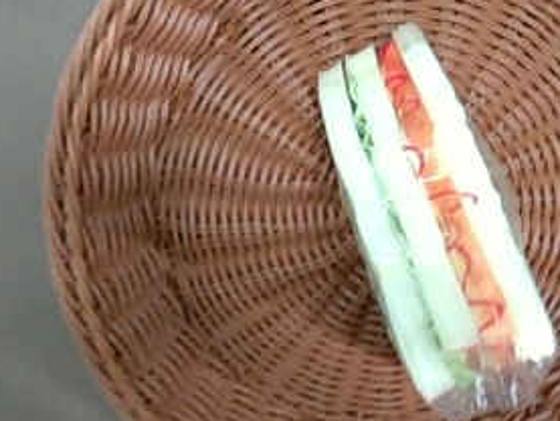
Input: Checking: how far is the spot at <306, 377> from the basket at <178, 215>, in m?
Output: 0.097 m.
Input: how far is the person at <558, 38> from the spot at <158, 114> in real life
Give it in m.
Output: This photo doesn't show any person.
